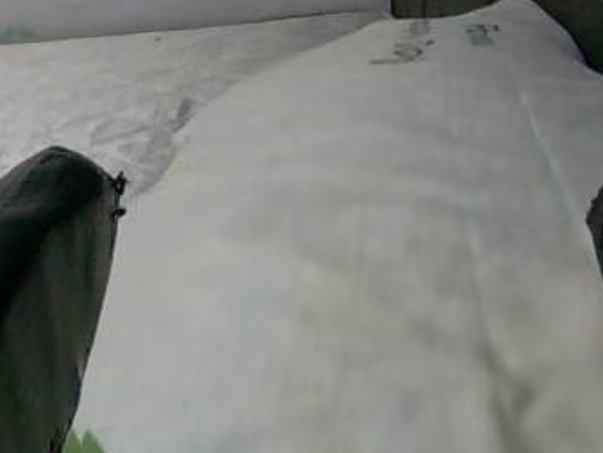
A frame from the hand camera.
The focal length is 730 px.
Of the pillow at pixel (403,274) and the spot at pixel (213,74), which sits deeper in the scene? The spot at pixel (213,74).
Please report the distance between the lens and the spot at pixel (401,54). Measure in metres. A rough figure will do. 0.38 metres.
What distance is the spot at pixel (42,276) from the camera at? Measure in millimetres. 74 millimetres.
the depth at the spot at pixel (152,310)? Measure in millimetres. 261 millimetres.
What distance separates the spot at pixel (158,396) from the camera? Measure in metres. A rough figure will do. 0.22 metres.
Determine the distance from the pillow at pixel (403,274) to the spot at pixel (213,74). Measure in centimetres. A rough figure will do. 89 centimetres.
